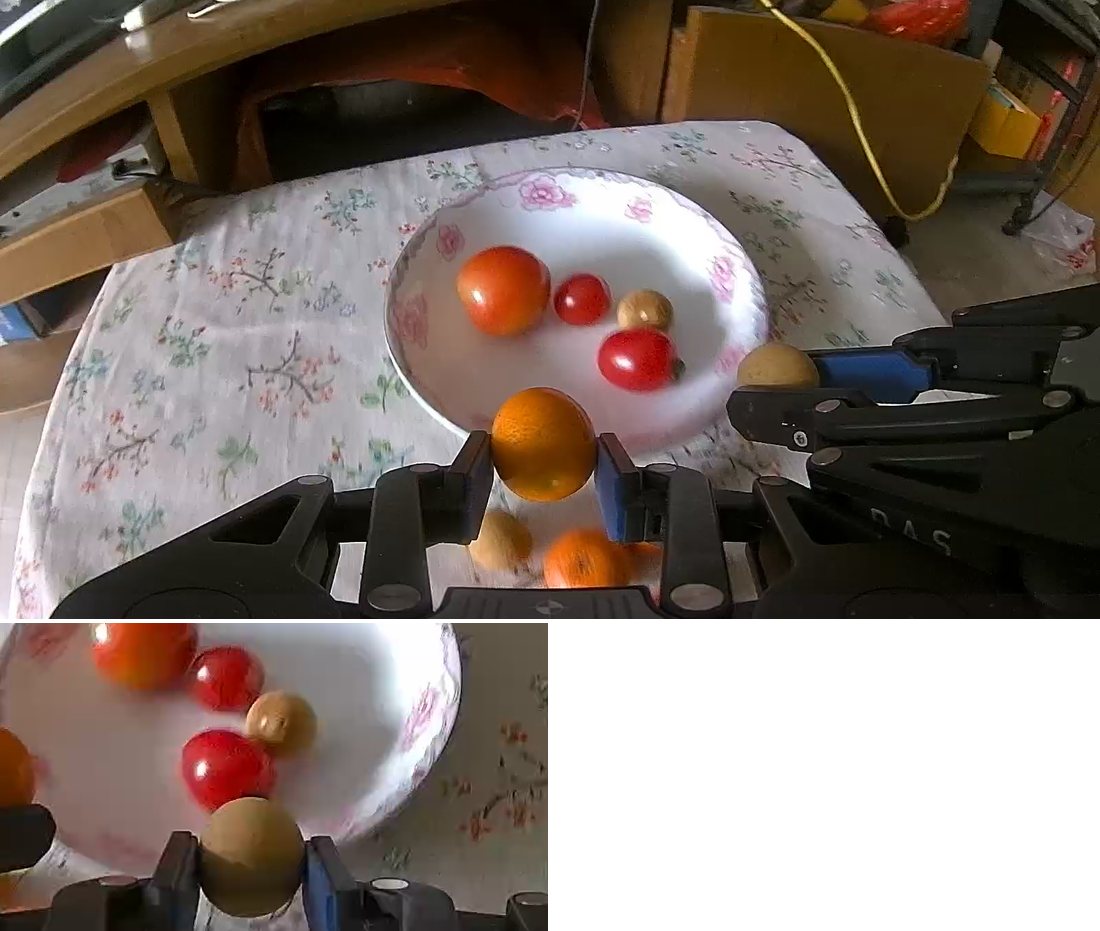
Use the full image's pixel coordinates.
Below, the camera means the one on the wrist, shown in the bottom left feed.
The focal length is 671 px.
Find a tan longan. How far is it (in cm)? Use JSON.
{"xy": [281, 723], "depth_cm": 23.4}
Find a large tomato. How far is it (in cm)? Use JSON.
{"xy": [144, 636], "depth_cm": 25.6}
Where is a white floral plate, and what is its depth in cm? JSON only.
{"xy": [429, 647], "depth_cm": 25.0}
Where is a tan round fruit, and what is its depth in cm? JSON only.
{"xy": [251, 856], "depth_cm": 13.5}
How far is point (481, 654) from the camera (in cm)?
27.9
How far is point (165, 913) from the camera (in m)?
0.100
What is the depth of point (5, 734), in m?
0.185
